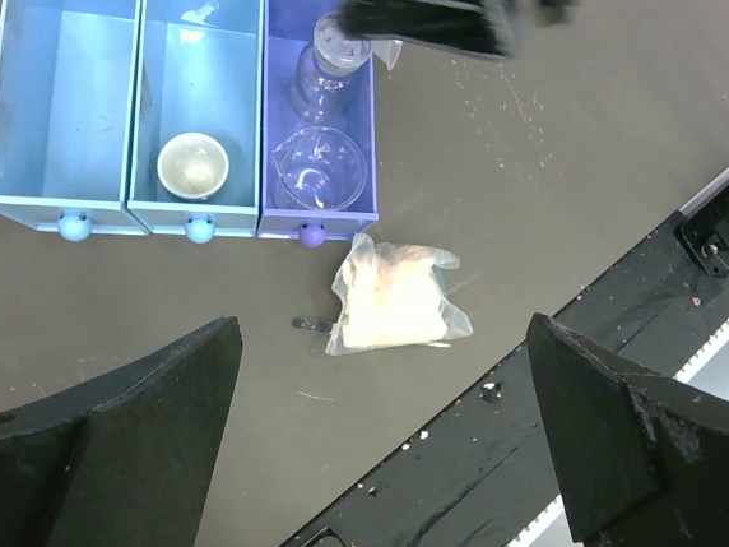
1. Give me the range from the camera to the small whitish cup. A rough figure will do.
about 34 cm
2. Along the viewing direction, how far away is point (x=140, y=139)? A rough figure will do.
about 30 cm
